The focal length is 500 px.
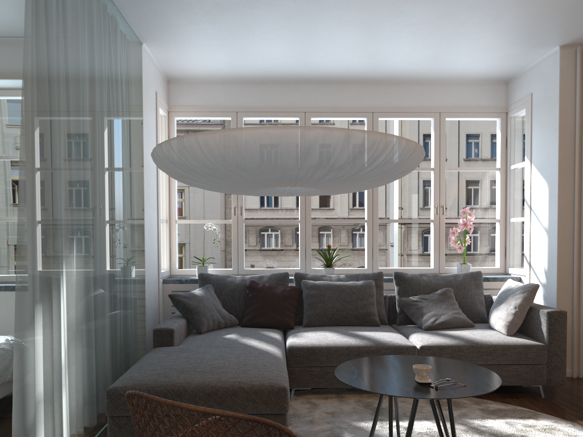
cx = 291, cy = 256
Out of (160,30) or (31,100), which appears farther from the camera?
(160,30)

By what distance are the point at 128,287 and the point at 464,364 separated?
2.37 metres

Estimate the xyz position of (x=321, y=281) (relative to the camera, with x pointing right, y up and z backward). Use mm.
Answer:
(265, -222, -4467)

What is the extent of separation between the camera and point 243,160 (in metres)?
2.19

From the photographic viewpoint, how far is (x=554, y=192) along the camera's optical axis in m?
4.29

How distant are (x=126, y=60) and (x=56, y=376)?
234 cm

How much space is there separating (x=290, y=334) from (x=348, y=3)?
2465 millimetres

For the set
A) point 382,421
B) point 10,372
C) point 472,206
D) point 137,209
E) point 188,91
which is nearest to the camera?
point 10,372

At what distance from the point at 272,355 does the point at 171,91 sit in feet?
10.3

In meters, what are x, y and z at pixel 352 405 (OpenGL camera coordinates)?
(0.43, -1.05, -3.53)

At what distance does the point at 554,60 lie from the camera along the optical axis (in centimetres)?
429

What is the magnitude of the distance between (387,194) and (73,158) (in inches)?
2215

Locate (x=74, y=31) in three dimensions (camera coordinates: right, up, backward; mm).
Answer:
(-1178, 1220, -2731)

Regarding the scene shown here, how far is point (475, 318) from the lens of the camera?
446 cm

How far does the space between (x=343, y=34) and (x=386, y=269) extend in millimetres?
2314

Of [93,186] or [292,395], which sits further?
[292,395]

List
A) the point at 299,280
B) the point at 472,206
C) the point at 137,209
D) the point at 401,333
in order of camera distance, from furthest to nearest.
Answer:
the point at 472,206, the point at 299,280, the point at 401,333, the point at 137,209

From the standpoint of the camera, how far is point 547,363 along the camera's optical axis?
3715mm

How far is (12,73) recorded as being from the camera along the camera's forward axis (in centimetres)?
209

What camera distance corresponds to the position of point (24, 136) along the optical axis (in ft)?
7.16

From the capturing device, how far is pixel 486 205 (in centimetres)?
5126

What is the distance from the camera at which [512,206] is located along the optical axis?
55.6ft

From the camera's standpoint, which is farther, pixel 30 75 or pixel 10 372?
pixel 30 75
